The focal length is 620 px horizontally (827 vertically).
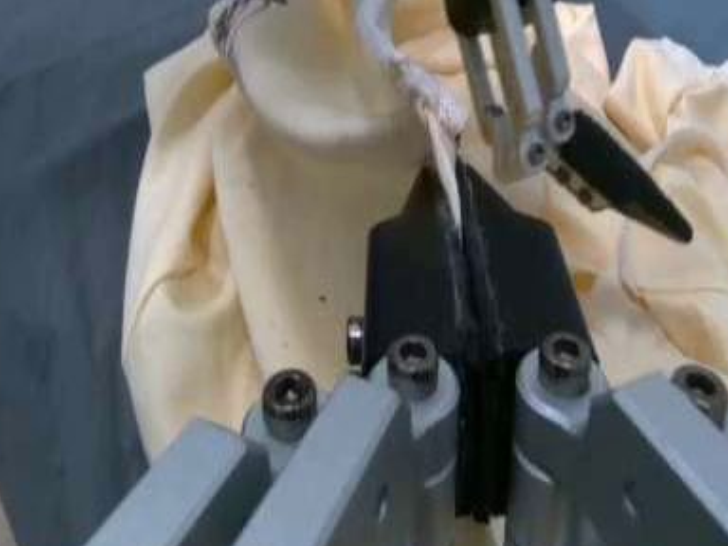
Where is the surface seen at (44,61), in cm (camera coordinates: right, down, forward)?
(-19.1, -9.5, 37.0)

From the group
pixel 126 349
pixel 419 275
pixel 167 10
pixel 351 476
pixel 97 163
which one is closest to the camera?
pixel 351 476

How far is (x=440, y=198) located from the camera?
0.129 meters

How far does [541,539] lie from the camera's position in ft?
0.315

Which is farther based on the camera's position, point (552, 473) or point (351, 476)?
point (552, 473)

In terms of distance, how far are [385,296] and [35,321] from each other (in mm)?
235

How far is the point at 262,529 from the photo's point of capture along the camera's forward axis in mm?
65

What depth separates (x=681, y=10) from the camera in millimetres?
573

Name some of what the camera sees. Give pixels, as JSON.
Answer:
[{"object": "garment", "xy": [340, 226]}]

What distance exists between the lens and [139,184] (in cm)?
29.4

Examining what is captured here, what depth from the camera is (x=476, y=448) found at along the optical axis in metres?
0.102

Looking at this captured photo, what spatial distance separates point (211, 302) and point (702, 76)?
295 mm

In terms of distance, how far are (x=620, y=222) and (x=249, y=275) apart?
0.172m

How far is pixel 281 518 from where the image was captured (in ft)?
0.216

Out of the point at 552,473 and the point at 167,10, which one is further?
the point at 167,10

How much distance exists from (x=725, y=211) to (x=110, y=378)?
282 millimetres

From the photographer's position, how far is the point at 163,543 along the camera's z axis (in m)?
0.065

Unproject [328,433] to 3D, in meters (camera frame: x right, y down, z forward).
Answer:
(-0.004, 0.014, 0.076)
